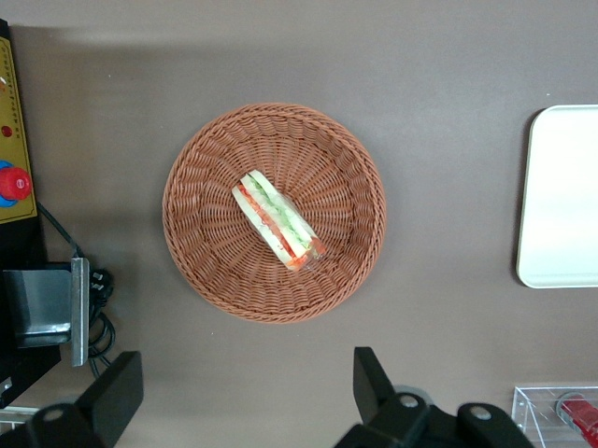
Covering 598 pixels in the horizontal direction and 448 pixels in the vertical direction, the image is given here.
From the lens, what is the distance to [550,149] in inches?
20.08

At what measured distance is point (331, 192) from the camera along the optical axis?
0.508 metres

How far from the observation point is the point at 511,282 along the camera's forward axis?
552 mm

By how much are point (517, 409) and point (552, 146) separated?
0.424m

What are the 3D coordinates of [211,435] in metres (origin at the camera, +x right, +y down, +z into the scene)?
(-0.151, 0.346, 0.603)

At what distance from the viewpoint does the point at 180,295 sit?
1.811 ft

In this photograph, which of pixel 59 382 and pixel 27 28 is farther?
pixel 59 382

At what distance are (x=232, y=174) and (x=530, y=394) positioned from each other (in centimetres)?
59.1

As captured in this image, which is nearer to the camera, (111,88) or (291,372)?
(111,88)

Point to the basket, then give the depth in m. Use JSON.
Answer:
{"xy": [201, 272], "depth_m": 0.504}

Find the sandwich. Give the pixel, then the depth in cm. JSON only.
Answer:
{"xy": [277, 222], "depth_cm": 43.5}

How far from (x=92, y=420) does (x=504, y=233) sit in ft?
1.853

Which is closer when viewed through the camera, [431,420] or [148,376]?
[431,420]

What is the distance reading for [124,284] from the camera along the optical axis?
0.549m

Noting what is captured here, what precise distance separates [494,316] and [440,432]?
0.539m

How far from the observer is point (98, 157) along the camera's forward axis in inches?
20.13

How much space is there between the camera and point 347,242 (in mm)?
525

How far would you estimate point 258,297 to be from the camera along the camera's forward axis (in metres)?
0.524

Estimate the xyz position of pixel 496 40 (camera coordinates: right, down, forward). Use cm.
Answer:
(26.3, -25.4, 48.5)
